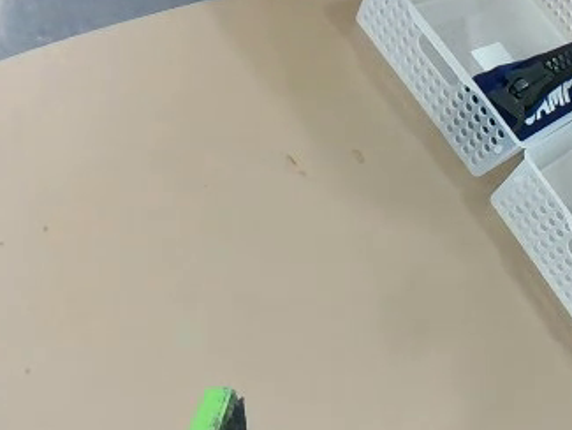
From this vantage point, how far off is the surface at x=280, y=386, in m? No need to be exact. ~0.41 m
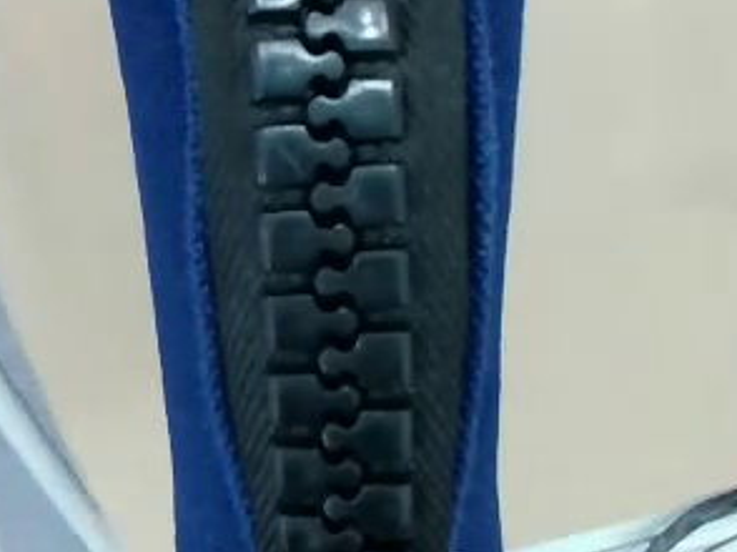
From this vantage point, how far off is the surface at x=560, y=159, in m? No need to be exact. ~0.39 m
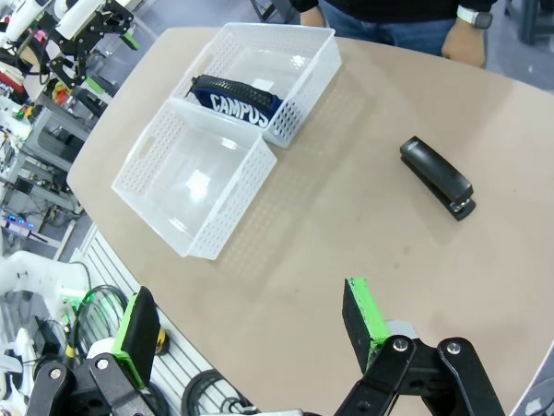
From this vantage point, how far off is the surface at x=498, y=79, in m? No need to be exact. ~0.40 m
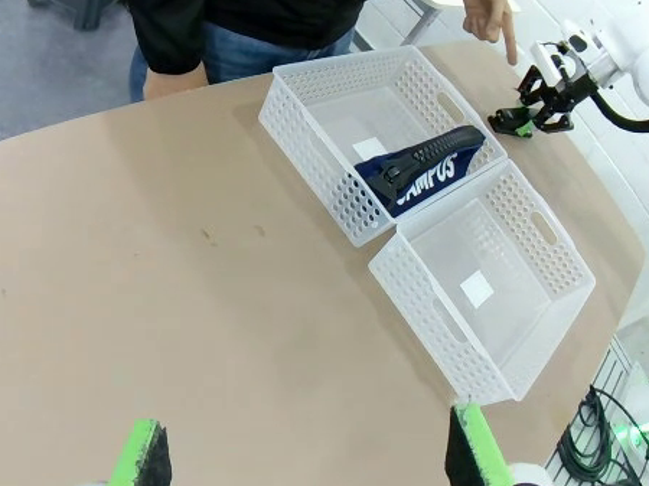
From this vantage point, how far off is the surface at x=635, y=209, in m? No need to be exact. ~1.84 m
